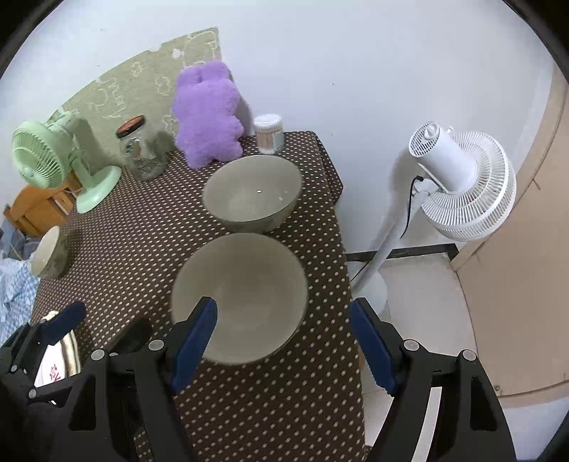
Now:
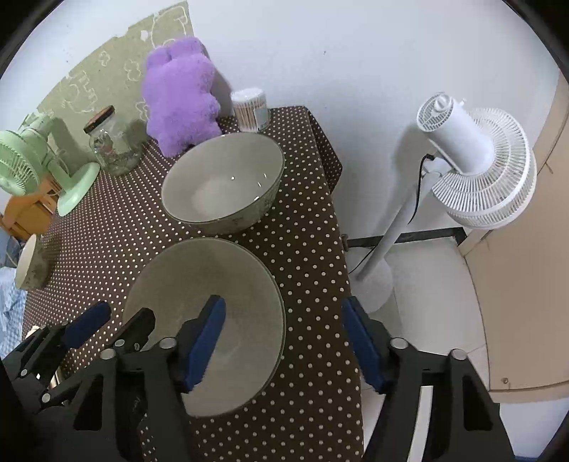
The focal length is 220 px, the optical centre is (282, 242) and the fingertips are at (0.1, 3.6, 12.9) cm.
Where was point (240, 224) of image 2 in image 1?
[270, 226]
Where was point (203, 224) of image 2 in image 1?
[241, 224]
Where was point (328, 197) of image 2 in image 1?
[332, 210]
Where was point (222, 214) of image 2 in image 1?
[256, 217]
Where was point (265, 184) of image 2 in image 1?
[287, 198]
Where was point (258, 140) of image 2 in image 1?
[280, 163]
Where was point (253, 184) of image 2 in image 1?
[275, 198]
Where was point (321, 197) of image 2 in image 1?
[327, 210]
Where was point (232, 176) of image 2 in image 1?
[259, 190]
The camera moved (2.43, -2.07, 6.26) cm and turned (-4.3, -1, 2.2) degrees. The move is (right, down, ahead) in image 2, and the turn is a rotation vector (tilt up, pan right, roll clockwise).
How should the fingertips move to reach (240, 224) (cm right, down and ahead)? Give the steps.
Same point in image 1: (270, 226)
Lens distortion: small
Without the rotation = (270, 226) rotated by (4.3, 1, -2.2) degrees = (273, 210)
Shift in x = 273 - 240 = 33 px
Pixels from centre = 273 - 282 = -9 px
Depth = (focal length * move right - pixels from centre * move ahead) / shift = (220 * 2.43 - (-9) * 6.26) / 33 = (534.6 - (-56.34)) / 33 = 590.94 / 33 = 17.9 cm
Right of the camera = (x - centre x) * depth / focal length = (240 - 282) * 17.9 / 220 = -3.4 cm
Down from the camera = (y - centre y) * depth / focal length = (224 - 242) * 17.9 / 220 = -1.5 cm
From the fingertips = (right, down, depth) - fingertips = (-3.4, -1.5, 17.9) - (0.1, 3.6, 12.9) = (-3.5, -5.1, 5.0) cm
Would closing now pinch that exact spot? no
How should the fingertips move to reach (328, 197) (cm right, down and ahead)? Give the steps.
Same point in image 1: (332, 210)
Lens distortion: small
Without the rotation = (332, 210) rotated by (4.3, 1, -2.2) degrees = (335, 191)
Shift in x = 335 - 328 = 7 px, too small to triangulate
Depth by eye ~ 25.3 cm
Right of the camera ~ 5.4 cm
Down from the camera ~ -5.4 cm
From the fingertips = (right, down, depth) - fingertips = (5.4, -5.4, 25.3) - (0.1, 3.6, 12.9) = (5.3, -9.0, 12.4) cm
Would closing now pinch that exact spot? no
